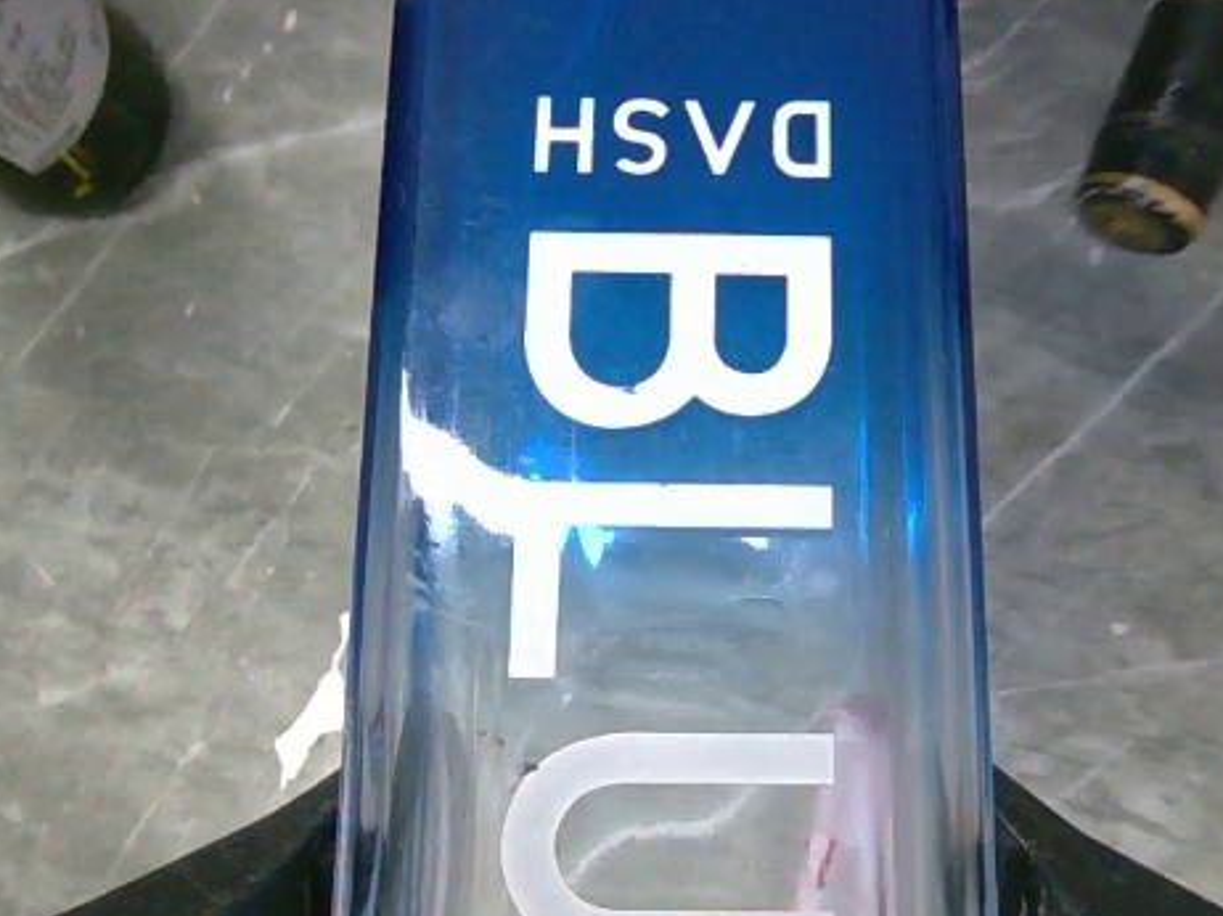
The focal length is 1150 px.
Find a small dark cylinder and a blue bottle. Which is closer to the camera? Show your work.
Small dark cylinder: pixel (1174, 112), depth ≈ 23.8 cm
Blue bottle: pixel (660, 652), depth ≈ 10.2 cm
Compare the depths: 10.2 < 23.8
Closer: blue bottle
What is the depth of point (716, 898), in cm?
9.8
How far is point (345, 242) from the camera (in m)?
0.360
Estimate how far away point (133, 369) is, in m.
0.367
